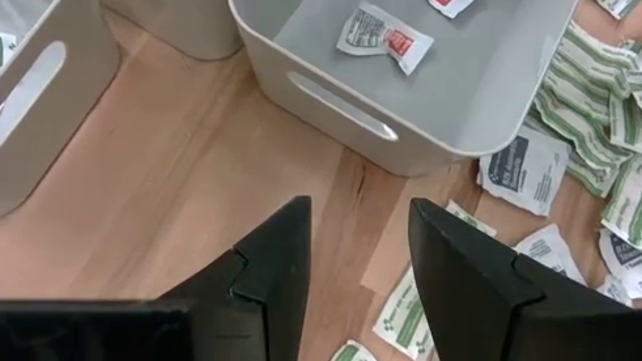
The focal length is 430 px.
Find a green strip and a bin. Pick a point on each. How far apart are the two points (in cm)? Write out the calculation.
Green strip: at (349, 351), depth ~ 21.7 cm
Bin: at (436, 118), depth ~ 25.7 cm
Difference across the image ~ 13.4 cm
Depth difference = 25.7 - 21.7 = 4.0 cm
Straight-line distance = sqrt(difference across the image**2 + depth difference**2) = sqrt(13.4**2 + 4.0**2) = 14.0 cm
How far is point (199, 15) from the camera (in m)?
0.196
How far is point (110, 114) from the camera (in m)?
0.240
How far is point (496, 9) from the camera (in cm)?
28.6
